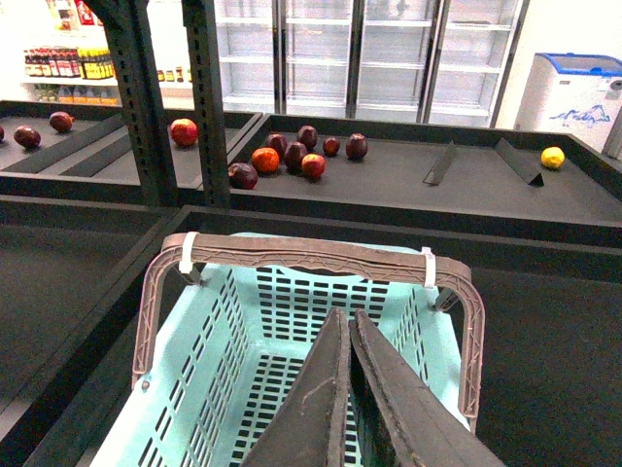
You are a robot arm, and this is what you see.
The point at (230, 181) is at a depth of 1.080 metres.
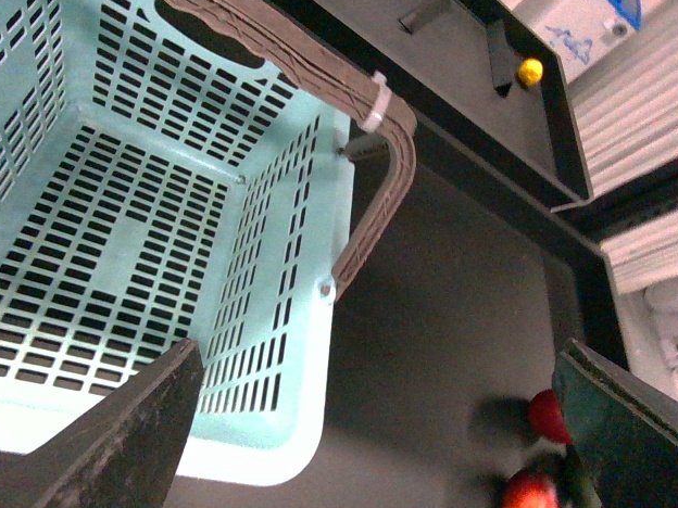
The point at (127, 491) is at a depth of 0.073 metres.
